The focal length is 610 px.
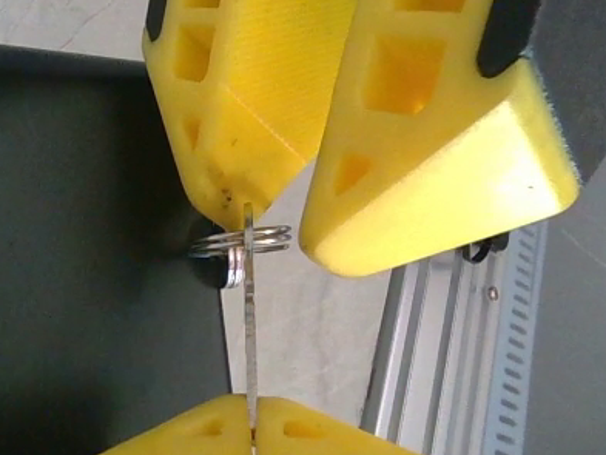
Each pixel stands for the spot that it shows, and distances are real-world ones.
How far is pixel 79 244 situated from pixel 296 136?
4.6cm

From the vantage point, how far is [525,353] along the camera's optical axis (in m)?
0.455

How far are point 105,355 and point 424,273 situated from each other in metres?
0.324

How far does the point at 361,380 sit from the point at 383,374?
1.8 cm

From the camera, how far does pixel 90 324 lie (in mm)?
108

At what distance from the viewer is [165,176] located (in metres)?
0.124

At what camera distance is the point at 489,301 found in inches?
17.44

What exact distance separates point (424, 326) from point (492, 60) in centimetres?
34.7

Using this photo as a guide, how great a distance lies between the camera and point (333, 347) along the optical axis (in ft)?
1.174

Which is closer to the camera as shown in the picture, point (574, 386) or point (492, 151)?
point (492, 151)

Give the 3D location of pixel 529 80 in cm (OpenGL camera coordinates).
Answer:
(2.5, 1.7, -7.0)

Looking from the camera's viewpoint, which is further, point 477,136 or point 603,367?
point 603,367

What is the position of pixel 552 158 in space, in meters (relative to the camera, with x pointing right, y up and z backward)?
(0.032, 0.009, -0.080)

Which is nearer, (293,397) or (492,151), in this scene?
(492,151)

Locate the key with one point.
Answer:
(249, 332)

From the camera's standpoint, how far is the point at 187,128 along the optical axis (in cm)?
10.6

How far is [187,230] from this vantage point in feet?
0.410

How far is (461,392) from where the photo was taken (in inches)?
16.21
